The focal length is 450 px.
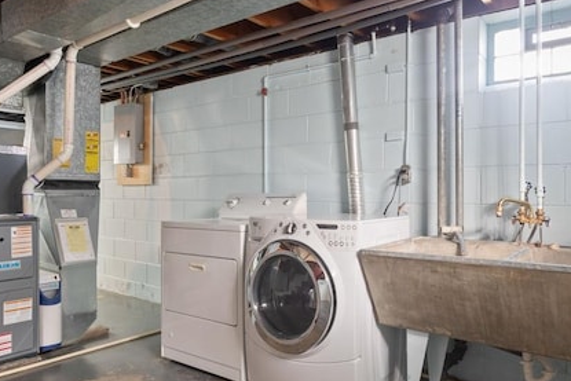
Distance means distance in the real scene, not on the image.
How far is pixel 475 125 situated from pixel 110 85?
135 inches

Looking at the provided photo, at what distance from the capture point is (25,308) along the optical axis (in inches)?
113

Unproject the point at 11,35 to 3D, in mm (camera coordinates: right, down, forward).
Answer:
(-1547, -878, 2536)

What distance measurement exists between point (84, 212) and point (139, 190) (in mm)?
1369

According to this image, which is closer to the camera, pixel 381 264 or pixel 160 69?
pixel 381 264

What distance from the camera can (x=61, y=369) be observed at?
2849 millimetres

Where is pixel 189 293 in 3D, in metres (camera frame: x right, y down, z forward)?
(-0.61, 0.65, 2.82)

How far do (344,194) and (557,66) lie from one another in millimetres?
1476

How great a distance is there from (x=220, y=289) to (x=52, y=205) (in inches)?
57.2

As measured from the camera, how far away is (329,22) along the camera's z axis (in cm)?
278

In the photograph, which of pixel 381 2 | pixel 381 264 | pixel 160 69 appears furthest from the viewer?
pixel 160 69

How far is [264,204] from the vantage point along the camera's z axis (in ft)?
9.99

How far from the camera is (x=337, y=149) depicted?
3.20 metres

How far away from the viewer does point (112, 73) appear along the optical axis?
14.0 ft

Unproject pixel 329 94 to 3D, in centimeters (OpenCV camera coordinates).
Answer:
(32, -70, 323)

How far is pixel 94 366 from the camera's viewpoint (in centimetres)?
289

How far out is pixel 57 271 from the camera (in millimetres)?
3143

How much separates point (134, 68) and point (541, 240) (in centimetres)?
356

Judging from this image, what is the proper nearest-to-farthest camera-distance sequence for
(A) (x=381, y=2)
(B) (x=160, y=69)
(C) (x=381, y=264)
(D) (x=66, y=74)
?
(C) (x=381, y=264) → (A) (x=381, y=2) → (D) (x=66, y=74) → (B) (x=160, y=69)

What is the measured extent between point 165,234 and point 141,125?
1924mm

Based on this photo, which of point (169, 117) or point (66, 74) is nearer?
point (66, 74)

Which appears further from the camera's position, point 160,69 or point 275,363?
point 160,69

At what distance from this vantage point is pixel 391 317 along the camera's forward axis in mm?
2140
